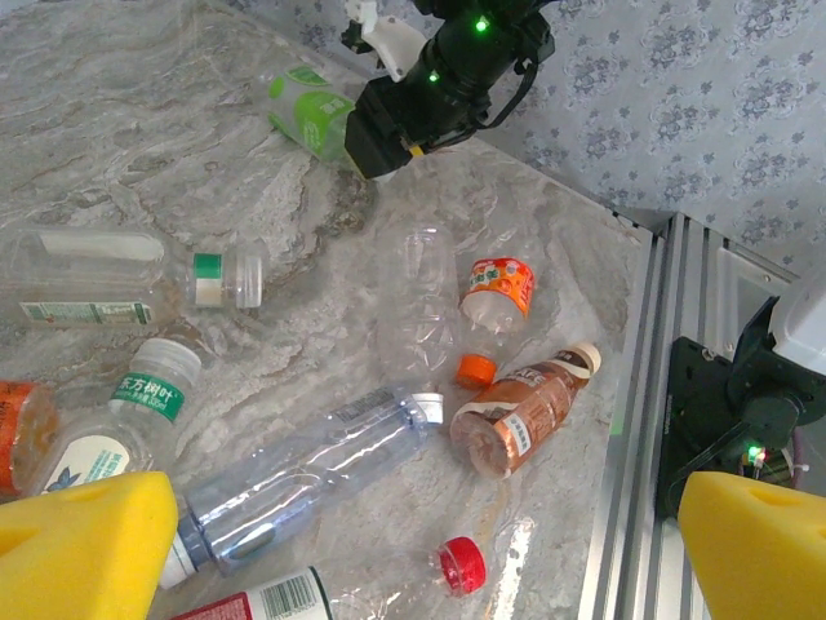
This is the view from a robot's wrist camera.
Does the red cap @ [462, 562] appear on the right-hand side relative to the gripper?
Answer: yes
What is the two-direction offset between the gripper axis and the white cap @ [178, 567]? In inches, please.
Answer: 5.2 inches left, 6.7 inches down
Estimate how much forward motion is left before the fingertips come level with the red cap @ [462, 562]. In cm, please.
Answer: ~14.4 centimetres
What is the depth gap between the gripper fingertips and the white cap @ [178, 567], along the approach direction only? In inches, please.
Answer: ~4.5 inches
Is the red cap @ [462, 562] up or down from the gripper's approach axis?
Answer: down
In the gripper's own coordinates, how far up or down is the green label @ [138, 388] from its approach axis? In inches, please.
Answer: 4.0 inches down
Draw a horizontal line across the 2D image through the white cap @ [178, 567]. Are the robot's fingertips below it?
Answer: no
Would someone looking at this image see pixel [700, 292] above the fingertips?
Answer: yes
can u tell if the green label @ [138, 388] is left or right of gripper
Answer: left
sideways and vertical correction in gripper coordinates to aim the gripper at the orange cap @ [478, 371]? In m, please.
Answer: 0.042 metres right, 0.146 metres down
